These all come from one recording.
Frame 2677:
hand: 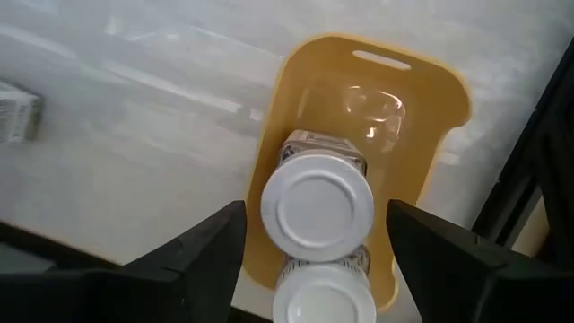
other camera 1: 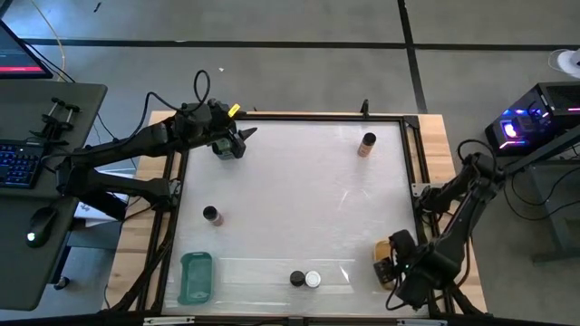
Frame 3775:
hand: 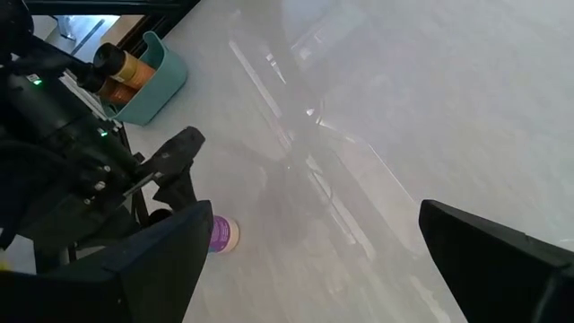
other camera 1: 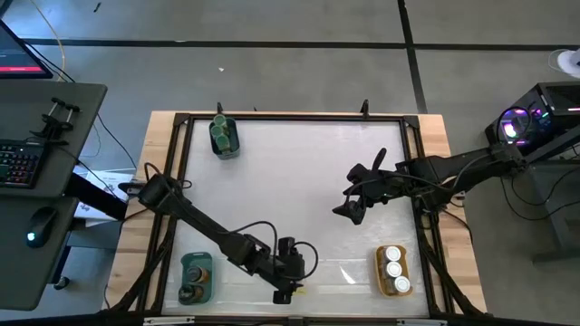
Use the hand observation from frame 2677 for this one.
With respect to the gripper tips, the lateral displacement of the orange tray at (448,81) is 7 centimetres to the right.
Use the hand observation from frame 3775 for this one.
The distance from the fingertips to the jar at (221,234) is 28 centimetres.
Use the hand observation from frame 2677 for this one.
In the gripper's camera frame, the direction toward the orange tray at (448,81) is up.
